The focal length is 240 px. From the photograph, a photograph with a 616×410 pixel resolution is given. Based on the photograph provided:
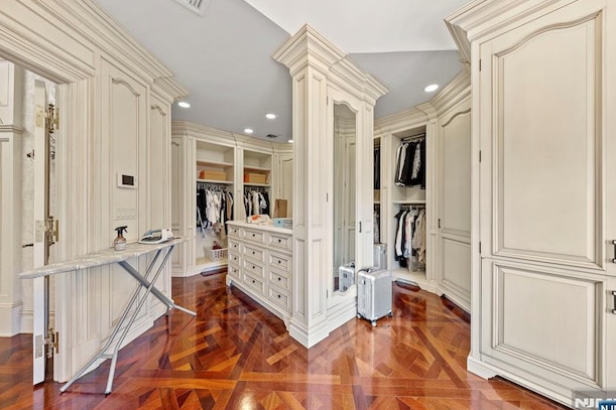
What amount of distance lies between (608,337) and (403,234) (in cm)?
235

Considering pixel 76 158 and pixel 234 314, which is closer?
pixel 76 158

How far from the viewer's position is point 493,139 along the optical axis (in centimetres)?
159

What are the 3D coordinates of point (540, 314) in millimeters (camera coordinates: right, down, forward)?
(1434, 676, 1451)

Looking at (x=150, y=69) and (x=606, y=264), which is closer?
(x=606, y=264)

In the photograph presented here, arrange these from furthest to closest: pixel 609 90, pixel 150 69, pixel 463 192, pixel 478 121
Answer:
pixel 463 192, pixel 150 69, pixel 478 121, pixel 609 90

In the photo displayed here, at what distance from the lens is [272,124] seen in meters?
3.96

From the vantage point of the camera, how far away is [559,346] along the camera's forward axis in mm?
1397

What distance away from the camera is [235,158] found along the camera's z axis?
183 inches

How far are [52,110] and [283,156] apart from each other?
3.88 m

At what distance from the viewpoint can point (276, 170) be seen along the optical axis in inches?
211

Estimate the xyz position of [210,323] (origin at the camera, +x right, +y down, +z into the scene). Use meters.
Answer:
(-0.97, 1.19, 2.44)

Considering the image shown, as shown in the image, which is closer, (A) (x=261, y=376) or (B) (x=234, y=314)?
(A) (x=261, y=376)

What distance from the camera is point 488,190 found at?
161 centimetres

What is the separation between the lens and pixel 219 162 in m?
4.64

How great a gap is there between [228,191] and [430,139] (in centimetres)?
363

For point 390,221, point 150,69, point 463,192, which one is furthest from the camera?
point 390,221

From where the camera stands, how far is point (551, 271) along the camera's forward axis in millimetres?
1402

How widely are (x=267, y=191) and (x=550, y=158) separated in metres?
4.63

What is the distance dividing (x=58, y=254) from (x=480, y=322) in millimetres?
2979

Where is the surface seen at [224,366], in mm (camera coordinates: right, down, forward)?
(-619, 1199, 1814)

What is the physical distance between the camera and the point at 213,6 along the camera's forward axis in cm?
162

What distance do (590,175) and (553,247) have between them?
0.43m
